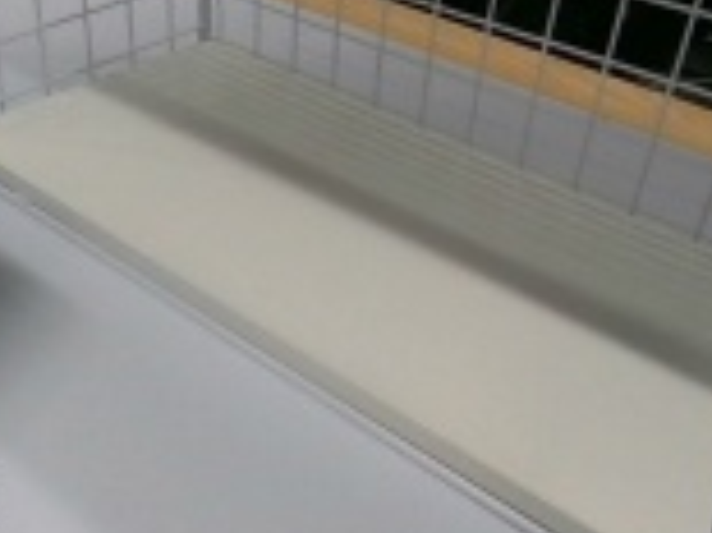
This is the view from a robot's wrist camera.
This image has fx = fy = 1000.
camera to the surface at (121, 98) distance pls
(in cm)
45.2cm, roughly.
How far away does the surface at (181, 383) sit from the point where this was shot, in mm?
About 318mm.
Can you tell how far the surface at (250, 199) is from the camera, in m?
It's about 0.388m away.
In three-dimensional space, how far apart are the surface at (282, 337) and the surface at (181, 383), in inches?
Straight line: 1.4in.
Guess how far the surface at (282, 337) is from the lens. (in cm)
Roughly 32.1cm from the viewpoint.
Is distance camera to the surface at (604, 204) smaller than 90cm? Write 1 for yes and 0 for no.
1
